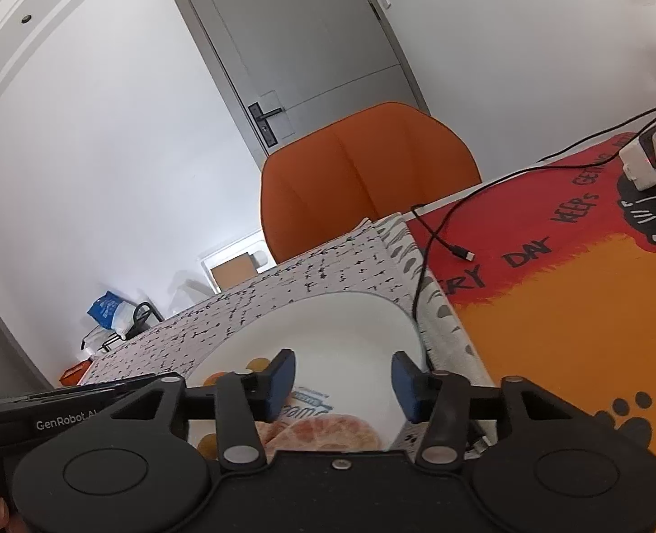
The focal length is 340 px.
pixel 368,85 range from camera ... 1469 mm
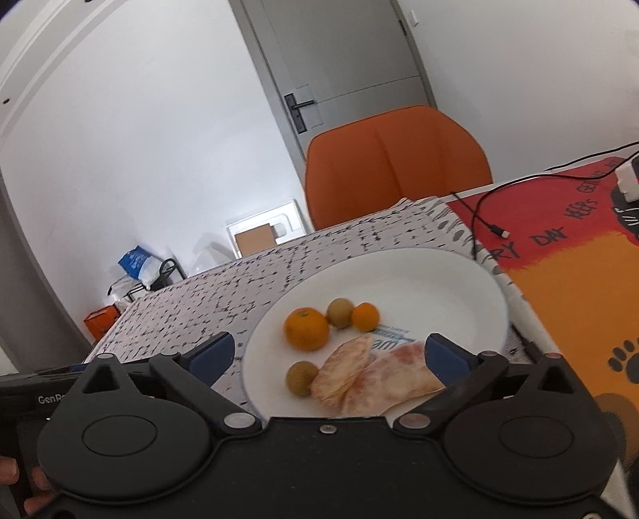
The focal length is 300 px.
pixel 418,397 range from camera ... 171 mm
